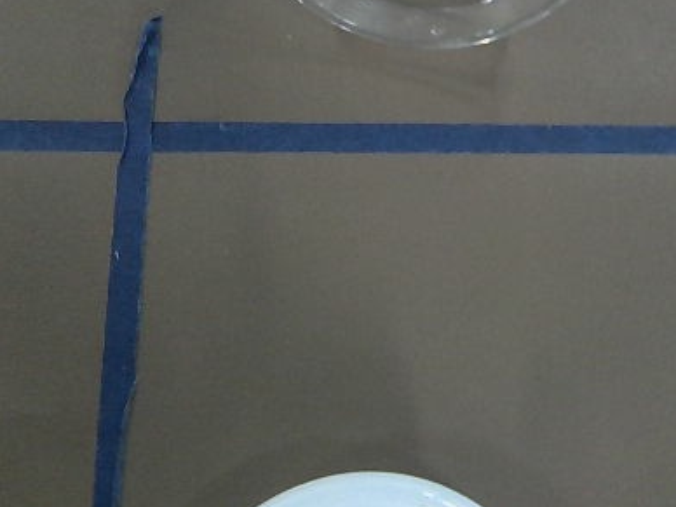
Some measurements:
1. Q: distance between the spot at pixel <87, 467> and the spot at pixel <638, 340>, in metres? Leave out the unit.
0.163
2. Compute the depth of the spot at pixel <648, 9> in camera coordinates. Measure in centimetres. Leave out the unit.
25.7
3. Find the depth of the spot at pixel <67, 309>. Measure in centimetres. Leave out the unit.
24.3
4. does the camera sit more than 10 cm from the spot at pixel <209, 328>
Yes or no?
Yes.
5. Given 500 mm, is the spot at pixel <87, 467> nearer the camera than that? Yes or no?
Yes.
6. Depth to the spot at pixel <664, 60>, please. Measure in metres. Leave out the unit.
0.254
